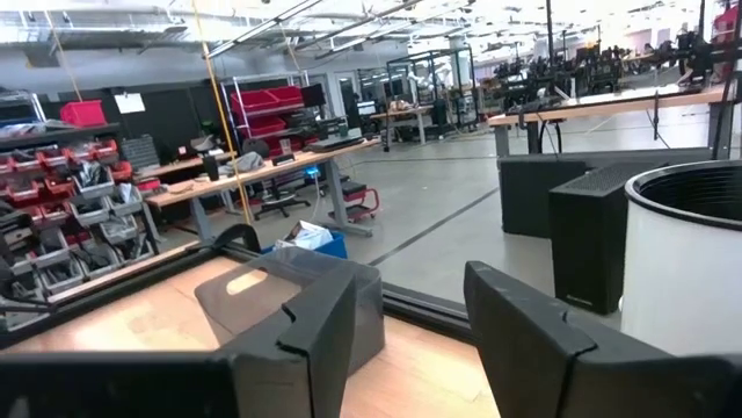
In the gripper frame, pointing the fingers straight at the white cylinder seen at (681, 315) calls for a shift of 9.7 centimeters to the right and 2.4 centimeters down.
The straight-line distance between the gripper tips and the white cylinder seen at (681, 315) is 10.0 centimeters.
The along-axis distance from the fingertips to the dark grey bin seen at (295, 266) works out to 34.7 centimeters.
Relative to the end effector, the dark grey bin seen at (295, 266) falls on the left.
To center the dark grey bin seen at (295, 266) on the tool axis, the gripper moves 11.6 centimeters to the left and 18.7 centimeters down.
